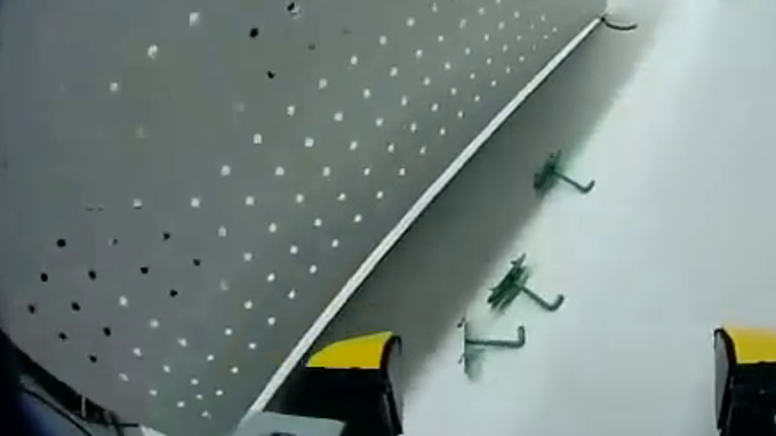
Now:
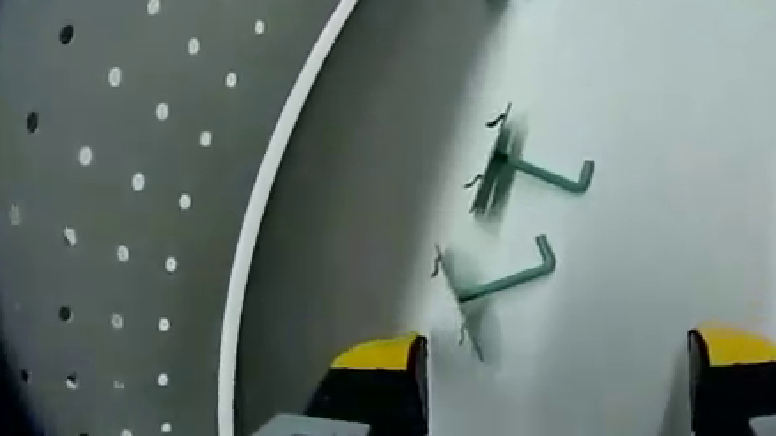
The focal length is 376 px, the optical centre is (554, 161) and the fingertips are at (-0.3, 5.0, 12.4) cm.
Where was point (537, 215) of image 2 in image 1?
[525, 317]
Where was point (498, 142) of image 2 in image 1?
[512, 272]
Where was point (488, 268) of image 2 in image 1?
[486, 332]
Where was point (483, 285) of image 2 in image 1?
[480, 339]
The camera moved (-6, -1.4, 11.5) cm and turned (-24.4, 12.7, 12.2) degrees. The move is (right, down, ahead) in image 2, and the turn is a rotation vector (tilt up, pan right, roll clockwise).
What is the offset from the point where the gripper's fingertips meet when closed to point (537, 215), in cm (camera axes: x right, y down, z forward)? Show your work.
In image 1: (525, 317)
Lens distortion: small
With the camera's turn undone = (525, 317) rotated by (24.4, -12.7, -12.2) degrees = (460, 163)
Parallax in x = 460 - 537 = -77 px
Pixels from centre = 460 - 554 = -94 px
Depth = (focal length * move right - pixels from centre * move ahead) / parallax = (376 * (-6) - (-94) * 11.5) / (-77) = (-2256 - (-1081)) / (-77) = -1175 / (-77) = 15.3 cm
Right of the camera = (x - centre x) * depth / focal length = (537 - 554) * 15.3 / 376 = -0.7 cm
Down from the camera = (y - centre y) * depth / focal length = (215 - 161) * 15.3 / 376 = 2.2 cm
Offset = (right, down, depth) - fingertips = (-0.7, 2.2, 15.3) - (-0.3, 5.0, 12.4) = (-0.4, -2.8, 2.9) cm
Would the fingertips close on that exact spot? no
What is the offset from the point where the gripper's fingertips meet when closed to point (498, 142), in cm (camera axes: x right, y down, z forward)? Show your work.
In image 1: (512, 272)
Lens distortion: small
With the camera's turn undone = (512, 272) rotated by (24.4, -12.7, -12.2) degrees = (435, 126)
Parallax in x = 435 - 498 = -63 px
Pixels from centre = 435 - 554 = -119 px
Depth = (focal length * move right - pixels from centre * move ahead) / parallax = (376 * (-6) - (-119) * 11.5) / (-63) = (-2256 - (-1368.5)) / (-63) = -887.5 / (-63) = 14.1 cm
Right of the camera = (x - centre x) * depth / focal length = (498 - 554) * 14.1 / 376 = -2.1 cm
Down from the camera = (y - centre y) * depth / focal length = (142 - 161) * 14.1 / 376 = -0.7 cm
Offset = (right, down, depth) - fingertips = (-2.1, -0.7, 14.1) - (-0.3, 5.0, 12.4) = (-1.8, -5.7, 1.7) cm
Would the fingertips close on that exact spot? no
